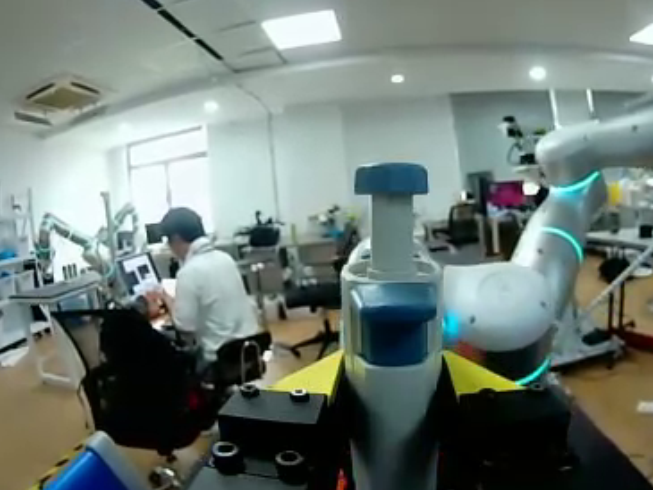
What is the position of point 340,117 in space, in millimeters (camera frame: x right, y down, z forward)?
(166, -1728, 4958)

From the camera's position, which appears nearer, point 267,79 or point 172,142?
point 267,79

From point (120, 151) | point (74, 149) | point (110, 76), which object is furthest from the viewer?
point (120, 151)

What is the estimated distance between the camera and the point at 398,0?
2435 mm

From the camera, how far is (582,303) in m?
2.845

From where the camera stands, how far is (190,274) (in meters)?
1.730

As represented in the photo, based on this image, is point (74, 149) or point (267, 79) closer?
point (267, 79)

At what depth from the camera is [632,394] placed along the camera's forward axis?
1.399 meters

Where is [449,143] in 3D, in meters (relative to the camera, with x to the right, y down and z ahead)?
(1.659, -1.372, 4.838)

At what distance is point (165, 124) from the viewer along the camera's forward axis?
4.799 meters

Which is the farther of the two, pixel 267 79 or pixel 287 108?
pixel 287 108

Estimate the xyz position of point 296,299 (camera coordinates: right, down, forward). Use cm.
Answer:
(-22.0, 38.7, 268.1)

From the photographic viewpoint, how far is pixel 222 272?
178.3 cm

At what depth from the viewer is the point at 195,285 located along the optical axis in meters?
1.713

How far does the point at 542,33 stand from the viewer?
2.879 metres

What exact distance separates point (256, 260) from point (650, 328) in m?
3.066

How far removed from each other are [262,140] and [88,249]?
126.61 inches

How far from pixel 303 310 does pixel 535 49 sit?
379.9cm

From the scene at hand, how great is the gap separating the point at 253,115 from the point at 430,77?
247.4 centimetres

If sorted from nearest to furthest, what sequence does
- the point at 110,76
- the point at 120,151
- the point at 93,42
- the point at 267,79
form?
the point at 93,42, the point at 110,76, the point at 267,79, the point at 120,151

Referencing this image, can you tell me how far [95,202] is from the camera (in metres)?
5.163

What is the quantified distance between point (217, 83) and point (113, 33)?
151.6 centimetres

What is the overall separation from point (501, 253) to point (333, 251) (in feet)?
8.125
